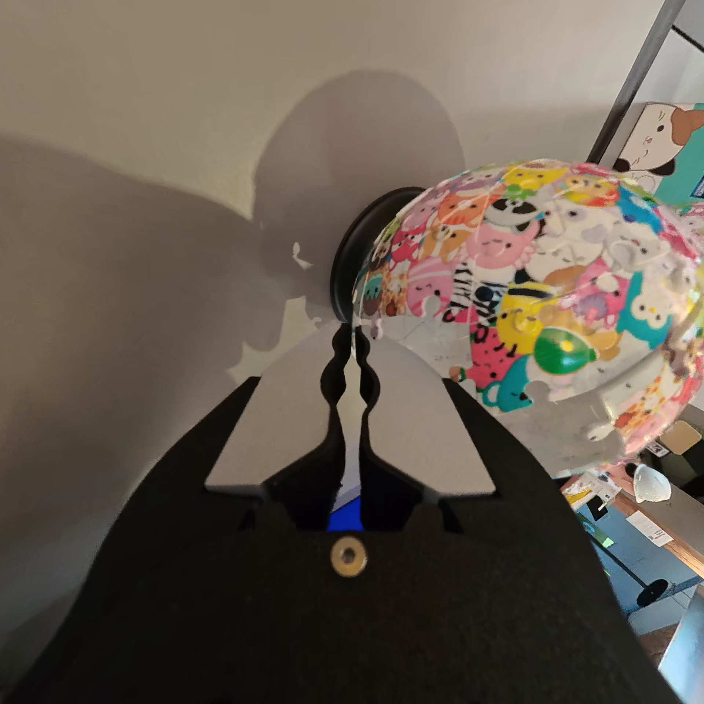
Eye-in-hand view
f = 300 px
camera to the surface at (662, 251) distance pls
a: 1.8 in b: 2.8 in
b
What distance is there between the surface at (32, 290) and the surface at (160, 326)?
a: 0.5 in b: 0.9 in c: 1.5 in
c
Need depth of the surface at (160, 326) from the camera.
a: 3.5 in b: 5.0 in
b
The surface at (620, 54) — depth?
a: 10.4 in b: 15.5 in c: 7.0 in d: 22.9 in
c
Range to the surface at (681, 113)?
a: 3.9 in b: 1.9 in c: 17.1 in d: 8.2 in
d
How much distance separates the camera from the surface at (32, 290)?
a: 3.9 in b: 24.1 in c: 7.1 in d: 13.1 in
a
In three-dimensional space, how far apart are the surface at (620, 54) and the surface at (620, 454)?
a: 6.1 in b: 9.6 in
b
